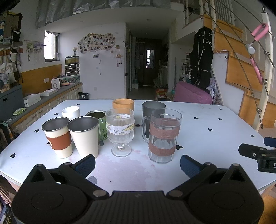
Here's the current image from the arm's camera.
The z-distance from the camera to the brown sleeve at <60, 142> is 29.0 cm.
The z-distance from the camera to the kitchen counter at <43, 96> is 179.3 cm.
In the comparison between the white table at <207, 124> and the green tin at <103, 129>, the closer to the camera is the green tin.
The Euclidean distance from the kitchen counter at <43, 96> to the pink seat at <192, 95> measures 231.6 cm.
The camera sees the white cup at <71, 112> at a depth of 36.9 cm.
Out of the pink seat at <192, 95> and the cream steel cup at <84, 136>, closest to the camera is the cream steel cup.
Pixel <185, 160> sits 12.6 cm from the camera.
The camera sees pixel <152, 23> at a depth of 222.4 cm.
